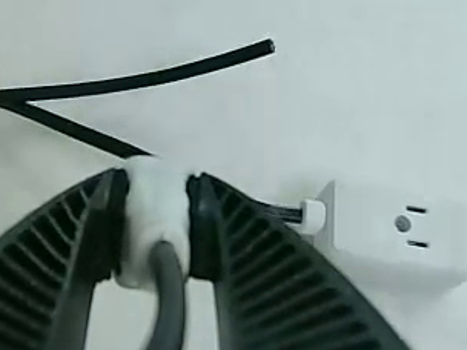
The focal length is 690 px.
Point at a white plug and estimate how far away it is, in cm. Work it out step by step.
Position in the image: (152, 232)
Edge pixels: (125, 221), (190, 224)
Apparent size = sqrt((190 - 125)^2 + (224 - 221)^2) = 65 px
True size: about 1.2 cm
Depth = focal length * true size / apparent size = 690 * 1.2 / 65 = 12.7 cm
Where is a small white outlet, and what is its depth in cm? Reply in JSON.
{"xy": [395, 232], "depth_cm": 22.5}
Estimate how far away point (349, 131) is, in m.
0.265
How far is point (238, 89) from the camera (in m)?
0.268
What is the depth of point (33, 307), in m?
0.094
